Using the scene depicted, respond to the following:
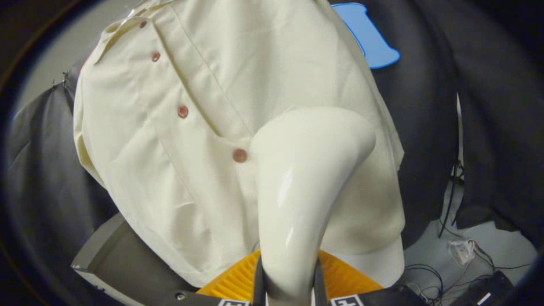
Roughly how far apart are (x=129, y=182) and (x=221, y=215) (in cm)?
15.2

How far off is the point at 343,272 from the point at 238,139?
0.527 feet

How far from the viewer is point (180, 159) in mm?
196

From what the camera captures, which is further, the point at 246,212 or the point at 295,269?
the point at 246,212

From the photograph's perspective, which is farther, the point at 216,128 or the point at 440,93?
the point at 440,93

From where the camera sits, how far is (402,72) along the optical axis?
0.421 meters

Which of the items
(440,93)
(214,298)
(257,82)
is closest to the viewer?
(214,298)

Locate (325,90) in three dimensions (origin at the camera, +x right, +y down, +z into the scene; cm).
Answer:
(5.1, -7.3, 17.7)

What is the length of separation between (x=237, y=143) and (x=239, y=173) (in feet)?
0.117

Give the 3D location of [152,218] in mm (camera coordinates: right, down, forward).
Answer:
(-168, 95, 210)

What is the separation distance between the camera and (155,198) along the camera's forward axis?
0.678 ft

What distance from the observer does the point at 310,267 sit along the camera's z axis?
0.303 ft

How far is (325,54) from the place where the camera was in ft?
0.560

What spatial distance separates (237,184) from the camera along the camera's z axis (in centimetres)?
19.5

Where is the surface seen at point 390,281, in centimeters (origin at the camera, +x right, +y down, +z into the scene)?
(18.7, 23.3, 19.1)

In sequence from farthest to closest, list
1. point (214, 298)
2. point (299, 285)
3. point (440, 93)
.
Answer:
point (440, 93) > point (299, 285) > point (214, 298)

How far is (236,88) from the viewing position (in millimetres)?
180

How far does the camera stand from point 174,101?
184 mm

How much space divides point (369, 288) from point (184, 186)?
0.205m

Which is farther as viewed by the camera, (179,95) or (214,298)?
(179,95)

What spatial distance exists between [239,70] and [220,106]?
1.83 inches

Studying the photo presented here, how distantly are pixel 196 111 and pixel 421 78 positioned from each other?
607 millimetres

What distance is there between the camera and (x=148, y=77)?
0.179 meters
